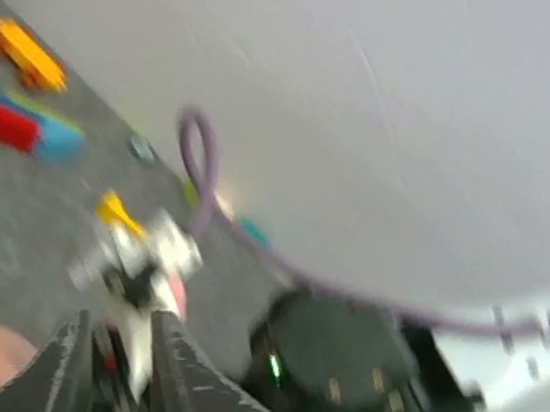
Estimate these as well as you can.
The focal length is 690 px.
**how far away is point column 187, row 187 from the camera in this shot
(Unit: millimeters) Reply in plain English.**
Point column 187, row 187 has a depth from the camera of 911mm.

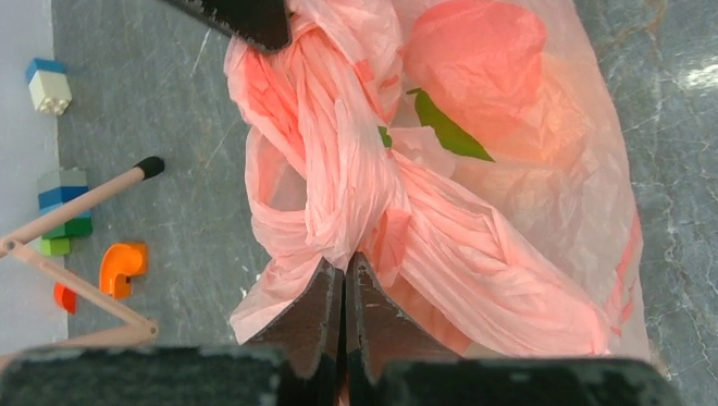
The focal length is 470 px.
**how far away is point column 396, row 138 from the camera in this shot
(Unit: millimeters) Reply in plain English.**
Point column 396, row 138 has a depth from the camera of 169mm.

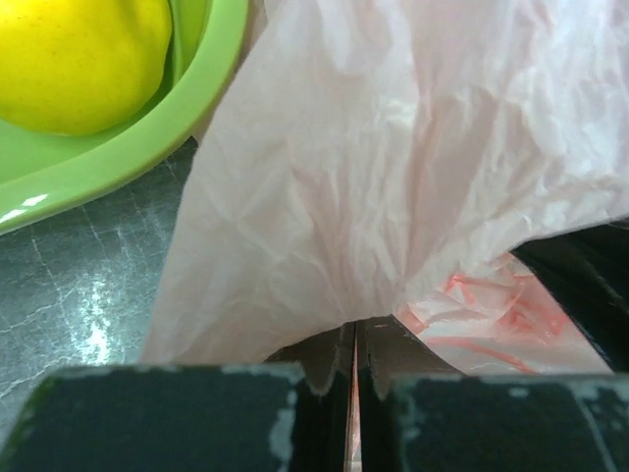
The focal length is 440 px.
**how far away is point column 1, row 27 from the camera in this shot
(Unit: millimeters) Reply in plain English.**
Point column 1, row 27 has a depth from the camera of 113mm.

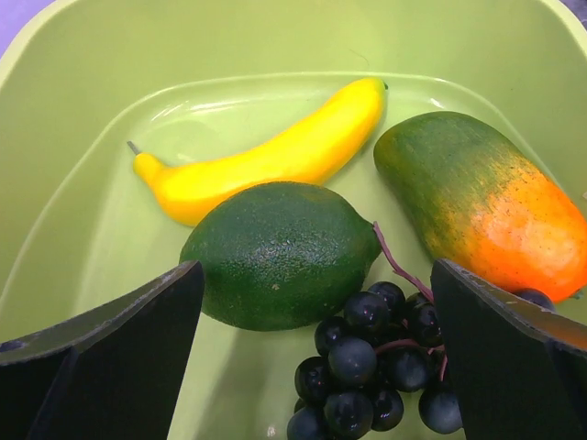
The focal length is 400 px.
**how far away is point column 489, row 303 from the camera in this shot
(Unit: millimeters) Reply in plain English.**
Point column 489, row 303 has a depth from the camera of 98mm.

